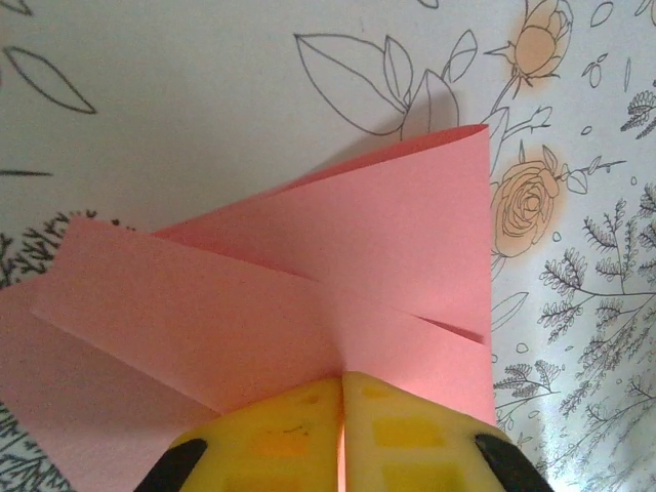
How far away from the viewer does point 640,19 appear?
0.103m

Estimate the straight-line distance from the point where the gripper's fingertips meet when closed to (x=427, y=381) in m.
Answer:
0.025

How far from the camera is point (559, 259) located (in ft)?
0.395

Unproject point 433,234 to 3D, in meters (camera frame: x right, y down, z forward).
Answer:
(0.022, -0.003, 0.088)

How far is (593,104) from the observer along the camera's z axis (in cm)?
10.5

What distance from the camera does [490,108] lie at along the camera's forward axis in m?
0.088

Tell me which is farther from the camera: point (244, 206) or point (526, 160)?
point (526, 160)

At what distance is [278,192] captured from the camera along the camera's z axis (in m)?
0.070

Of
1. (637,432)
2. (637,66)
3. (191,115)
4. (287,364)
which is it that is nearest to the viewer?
(191,115)

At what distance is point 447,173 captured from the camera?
0.279 feet

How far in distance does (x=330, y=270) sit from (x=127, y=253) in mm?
36

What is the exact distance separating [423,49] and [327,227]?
0.038m

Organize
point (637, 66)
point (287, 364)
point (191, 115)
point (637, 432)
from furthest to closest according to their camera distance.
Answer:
point (637, 432) → point (637, 66) → point (287, 364) → point (191, 115)

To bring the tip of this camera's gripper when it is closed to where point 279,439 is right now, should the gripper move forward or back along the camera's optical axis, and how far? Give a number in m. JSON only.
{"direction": "back", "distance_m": 0.030}

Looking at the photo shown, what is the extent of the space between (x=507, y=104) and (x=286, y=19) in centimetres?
5.5

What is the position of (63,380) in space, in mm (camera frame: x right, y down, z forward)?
(-43, 21, 63)

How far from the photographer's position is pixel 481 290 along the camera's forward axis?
10.2 cm

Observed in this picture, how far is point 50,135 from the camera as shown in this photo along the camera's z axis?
5.2cm

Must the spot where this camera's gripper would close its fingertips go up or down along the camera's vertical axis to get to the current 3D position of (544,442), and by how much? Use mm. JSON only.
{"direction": "down", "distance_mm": 44}

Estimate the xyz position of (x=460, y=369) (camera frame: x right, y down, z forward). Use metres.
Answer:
(0.035, 0.034, 0.109)

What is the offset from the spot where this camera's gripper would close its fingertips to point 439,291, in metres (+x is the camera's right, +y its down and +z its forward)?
(0.024, -0.024, 0.001)

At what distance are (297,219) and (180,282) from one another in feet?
0.075

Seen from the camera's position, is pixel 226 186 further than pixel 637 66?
No

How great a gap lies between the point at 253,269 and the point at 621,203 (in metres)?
0.123

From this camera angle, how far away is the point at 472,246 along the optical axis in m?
0.096

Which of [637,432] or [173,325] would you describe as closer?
[173,325]
